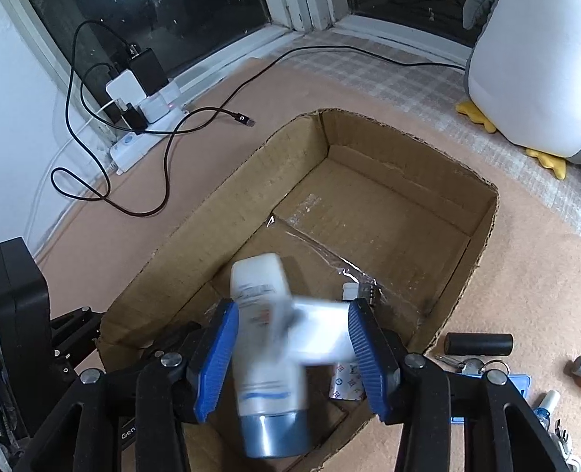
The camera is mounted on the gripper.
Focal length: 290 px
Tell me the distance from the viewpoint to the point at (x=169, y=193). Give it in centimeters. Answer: 30.9
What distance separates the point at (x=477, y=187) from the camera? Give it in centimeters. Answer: 16.0
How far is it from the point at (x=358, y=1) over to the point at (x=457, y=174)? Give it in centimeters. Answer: 45.2
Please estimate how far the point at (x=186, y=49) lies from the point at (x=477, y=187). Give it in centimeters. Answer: 48.5
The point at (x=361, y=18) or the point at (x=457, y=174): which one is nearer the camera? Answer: point at (x=457, y=174)
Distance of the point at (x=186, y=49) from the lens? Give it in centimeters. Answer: 39.8
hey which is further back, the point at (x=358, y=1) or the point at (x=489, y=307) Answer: point at (x=358, y=1)
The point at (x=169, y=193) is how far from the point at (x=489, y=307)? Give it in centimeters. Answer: 33.6
